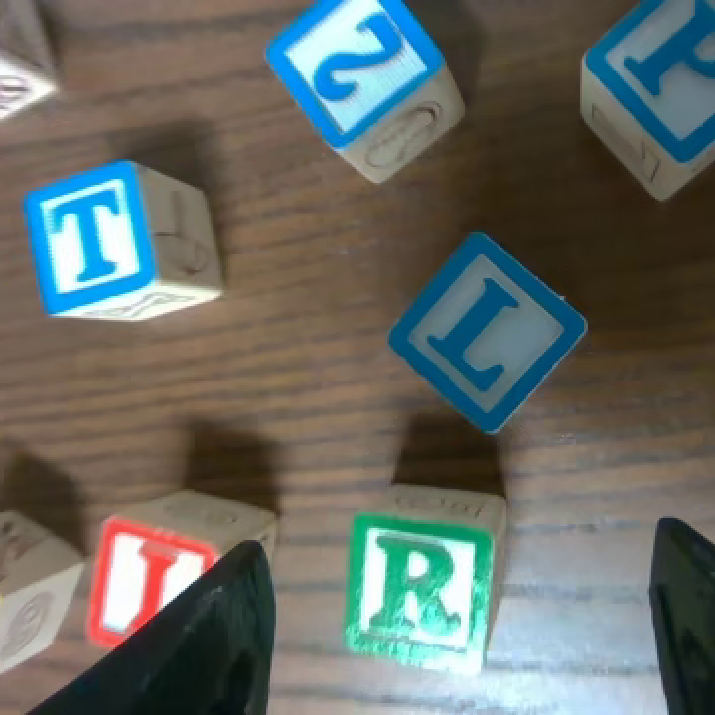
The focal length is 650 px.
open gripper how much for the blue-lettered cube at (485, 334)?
3.0 centimeters

